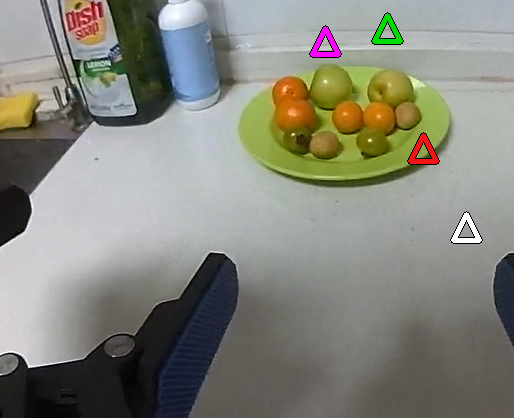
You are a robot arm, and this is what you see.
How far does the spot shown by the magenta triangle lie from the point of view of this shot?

521 millimetres

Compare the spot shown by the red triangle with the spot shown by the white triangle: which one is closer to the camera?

The spot shown by the white triangle

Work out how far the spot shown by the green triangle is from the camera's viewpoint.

488 millimetres

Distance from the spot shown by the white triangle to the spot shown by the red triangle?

91 millimetres

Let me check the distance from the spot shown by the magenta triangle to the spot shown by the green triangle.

82 millimetres

